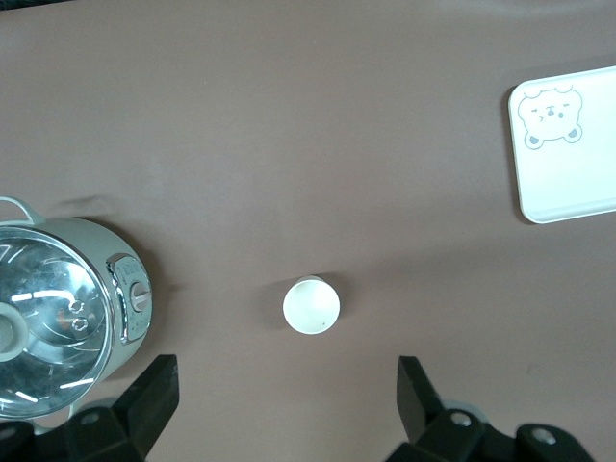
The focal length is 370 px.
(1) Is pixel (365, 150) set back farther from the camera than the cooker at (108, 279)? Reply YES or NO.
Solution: YES
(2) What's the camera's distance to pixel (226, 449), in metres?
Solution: 0.613 metres
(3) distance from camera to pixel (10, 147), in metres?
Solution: 0.564 metres
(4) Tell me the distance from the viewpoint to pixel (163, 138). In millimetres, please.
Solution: 569 millimetres
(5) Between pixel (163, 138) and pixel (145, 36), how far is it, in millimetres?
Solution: 153 millimetres
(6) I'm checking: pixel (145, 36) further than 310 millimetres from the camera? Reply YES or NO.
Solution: YES
